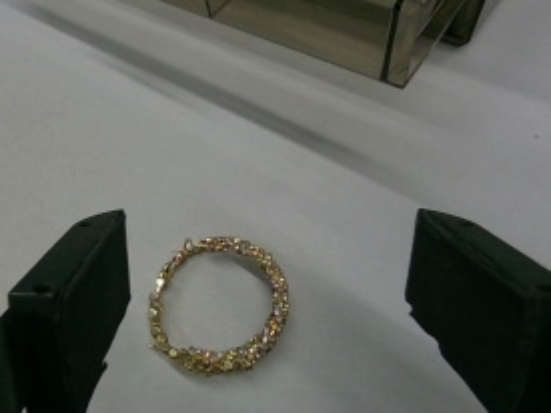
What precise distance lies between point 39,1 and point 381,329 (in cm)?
25.8

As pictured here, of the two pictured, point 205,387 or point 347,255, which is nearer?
point 205,387

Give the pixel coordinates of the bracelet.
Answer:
(221, 305)

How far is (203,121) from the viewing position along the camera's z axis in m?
0.184

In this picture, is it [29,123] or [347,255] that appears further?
[29,123]

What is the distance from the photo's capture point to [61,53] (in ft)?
0.708

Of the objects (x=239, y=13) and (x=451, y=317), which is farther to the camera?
(x=239, y=13)

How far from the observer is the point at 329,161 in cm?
16.9

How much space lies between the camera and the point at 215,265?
0.146m

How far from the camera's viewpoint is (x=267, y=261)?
0.468 feet

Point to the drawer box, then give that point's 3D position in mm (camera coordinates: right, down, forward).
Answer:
(317, 7), at (12, -61, 134)

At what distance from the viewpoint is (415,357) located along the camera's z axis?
0.423 ft

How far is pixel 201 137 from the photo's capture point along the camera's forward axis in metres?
0.179

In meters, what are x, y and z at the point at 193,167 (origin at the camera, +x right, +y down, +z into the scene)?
(-0.033, -0.015, 0.170)

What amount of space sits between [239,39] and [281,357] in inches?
6.02

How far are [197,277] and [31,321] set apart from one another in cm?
8.3

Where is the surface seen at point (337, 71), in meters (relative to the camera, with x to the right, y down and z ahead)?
(0.027, -0.060, 0.197)

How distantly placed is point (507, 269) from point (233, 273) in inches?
3.45

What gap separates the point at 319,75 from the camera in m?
0.196
